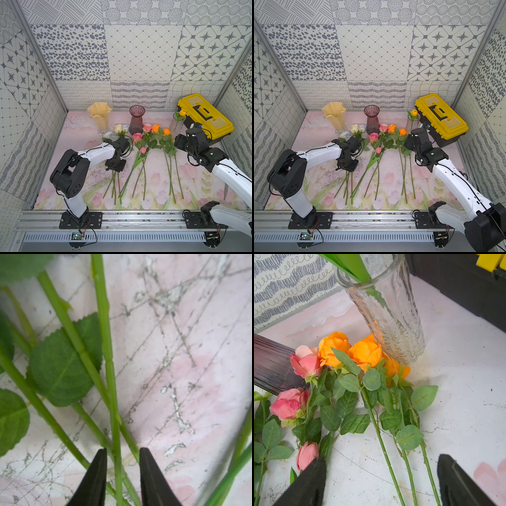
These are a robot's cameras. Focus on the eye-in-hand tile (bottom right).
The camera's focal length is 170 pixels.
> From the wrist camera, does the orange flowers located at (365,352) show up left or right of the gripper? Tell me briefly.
Confirmed: left.
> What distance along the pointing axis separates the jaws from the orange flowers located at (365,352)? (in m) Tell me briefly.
Roughly 0.200 meters.
